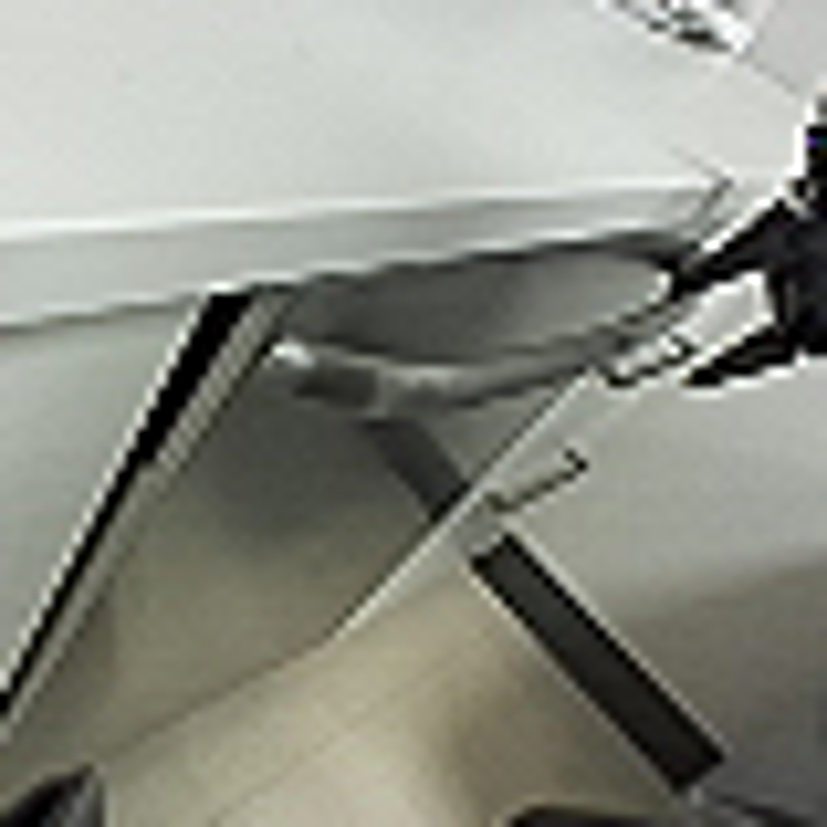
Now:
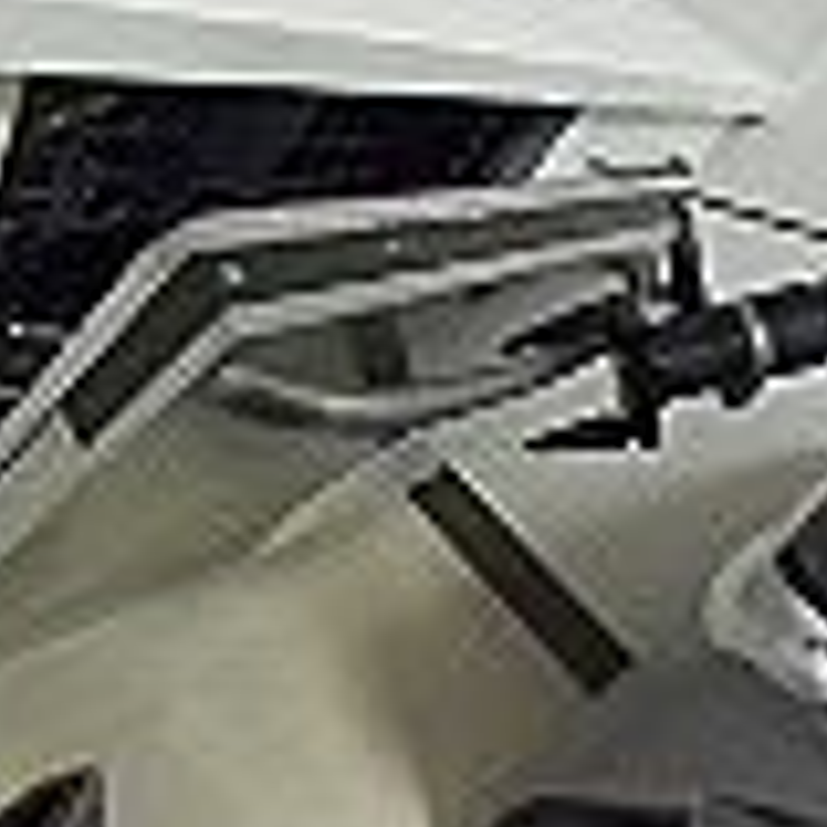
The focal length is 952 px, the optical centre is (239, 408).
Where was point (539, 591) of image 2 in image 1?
[615, 674]
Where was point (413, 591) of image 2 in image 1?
[486, 669]
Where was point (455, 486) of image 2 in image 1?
[520, 560]
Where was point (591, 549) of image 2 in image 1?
[667, 633]
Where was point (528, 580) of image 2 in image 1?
[602, 662]
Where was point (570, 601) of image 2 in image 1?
[651, 688]
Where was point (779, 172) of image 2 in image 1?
out of view
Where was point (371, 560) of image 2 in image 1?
[440, 638]
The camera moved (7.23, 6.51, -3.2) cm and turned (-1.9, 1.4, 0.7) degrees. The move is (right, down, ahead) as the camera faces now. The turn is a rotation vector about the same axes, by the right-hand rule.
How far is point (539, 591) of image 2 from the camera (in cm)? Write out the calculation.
Match in image 1: (615, 674)
Lens distortion: small
With the camera's turn undone = (615, 674) rotated by (1.9, -1.4, -0.7) degrees = (588, 634)
Shift in x = 588 - 539 = 49 px
Pixels from centre = 588 - 239 = 349 px
Depth = (focal length * move right - pixels from centre * move ahead) / shift = (952 * 7.23 - 349 * (-3.2)) / 49 = (6882.96 - (-1116.8)) / 49 = 7999.76 / 49 = 163.3 cm
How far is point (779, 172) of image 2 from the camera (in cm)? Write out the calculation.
Match in image 1: out of view, so can't triangulate
Estimated depth: about 123.4 cm
